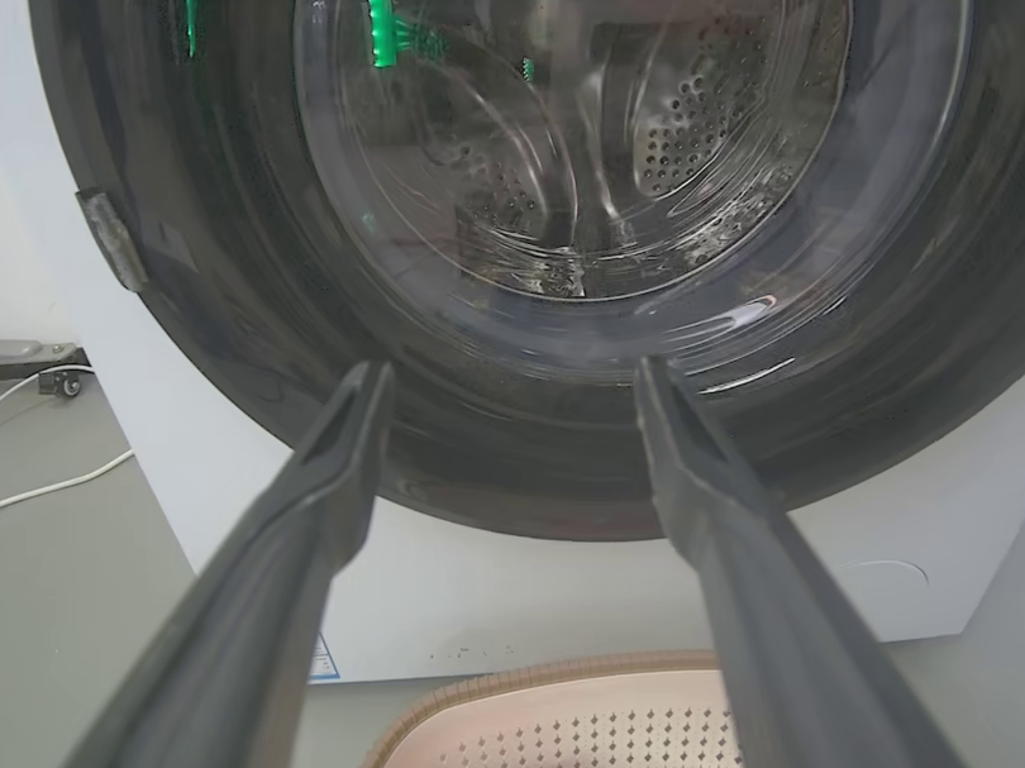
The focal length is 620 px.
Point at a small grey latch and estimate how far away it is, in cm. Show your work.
Position in the image: (111, 237)
Edges: (89, 191), (139, 291)
Span in pixels = sqrt((139 - 89)**2 + (291 - 191)**2) = 112 px
True span ~ 4.7 cm
Depth = focal length * true span / span in pixels = 620 * 4.7 / 112 = 26.0 cm
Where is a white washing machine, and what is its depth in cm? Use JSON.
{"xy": [532, 611], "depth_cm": 46.7}
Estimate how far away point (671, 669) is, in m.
0.40
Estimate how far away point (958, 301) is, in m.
0.30
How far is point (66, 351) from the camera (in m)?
0.98
